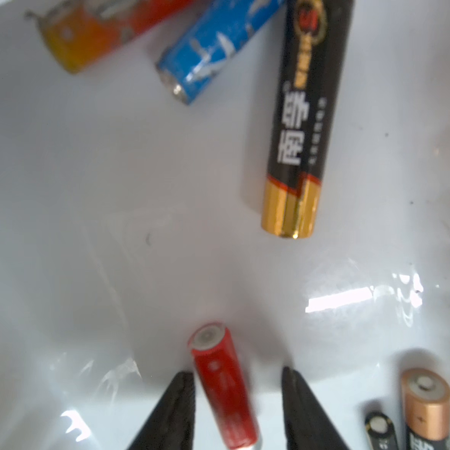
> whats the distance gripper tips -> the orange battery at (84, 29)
106 mm.
